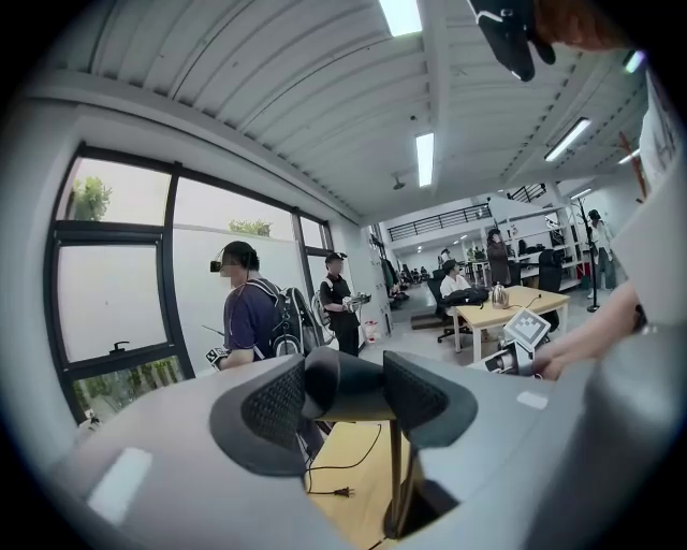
the surface at <398, 174> z-depth = 2.5 meters
larger camera distance the surface at <400, 257> or the surface at <203, 241> = the surface at <400, 257>
camera depth of the surface at <386, 184> = 2.7 meters
closest between the surface at <206, 313> and the surface at <329, 199> = the surface at <206, 313>
estimated depth of the surface at <339, 205> = 3.1 meters
direct distance the surface at <398, 174>–the surface at <386, 184> = 0.3 meters
